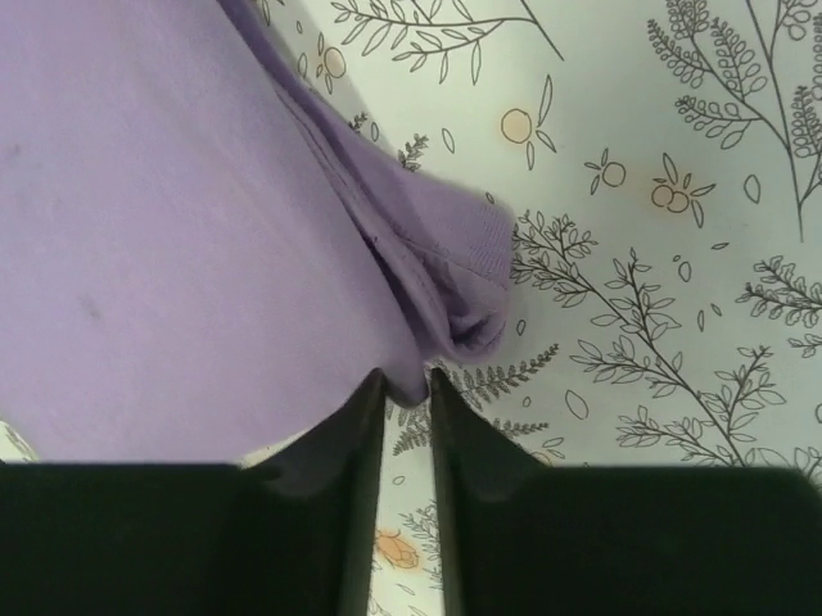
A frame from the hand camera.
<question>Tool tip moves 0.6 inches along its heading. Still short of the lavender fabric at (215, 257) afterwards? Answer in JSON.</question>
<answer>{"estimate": true}</answer>
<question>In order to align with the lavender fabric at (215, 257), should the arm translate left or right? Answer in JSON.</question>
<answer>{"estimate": "left"}</answer>
